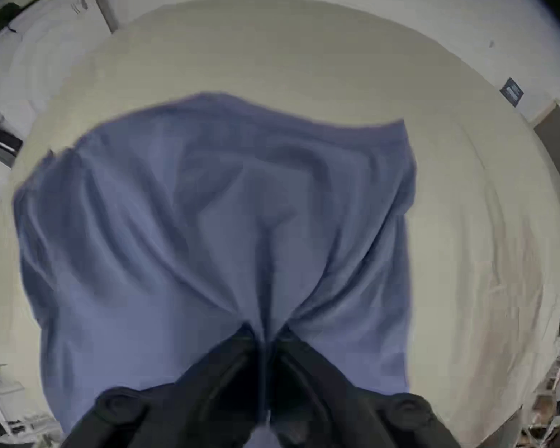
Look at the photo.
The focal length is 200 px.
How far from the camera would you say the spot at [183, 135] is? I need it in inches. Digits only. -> 6
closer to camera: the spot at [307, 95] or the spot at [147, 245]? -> spot at [147, 245]
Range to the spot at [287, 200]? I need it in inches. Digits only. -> 6
